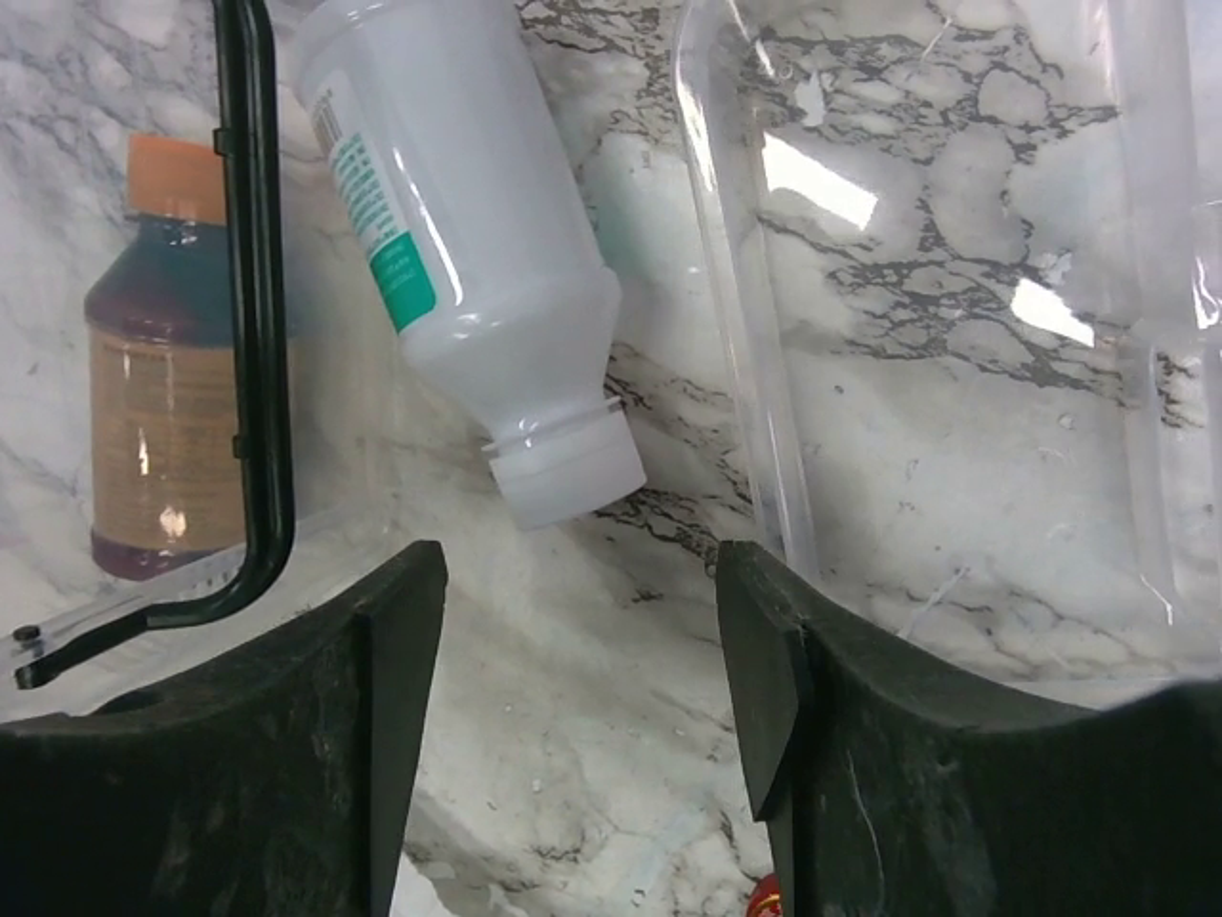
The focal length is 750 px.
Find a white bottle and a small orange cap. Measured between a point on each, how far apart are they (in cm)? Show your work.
White bottle: at (422, 96), depth ≈ 12.7 cm
Small orange cap: at (176, 176), depth ≈ 15.6 cm
Gap in the image plane ≈ 6.0 cm
Depth gap = 15.6 - 12.7 = 2.9 cm
Straight-line distance = √(gap in the image plane² + depth gap²) = √(6.0² + 2.9²) = 6.7 cm
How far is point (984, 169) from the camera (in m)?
0.14
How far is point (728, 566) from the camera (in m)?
0.14
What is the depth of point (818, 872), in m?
0.09
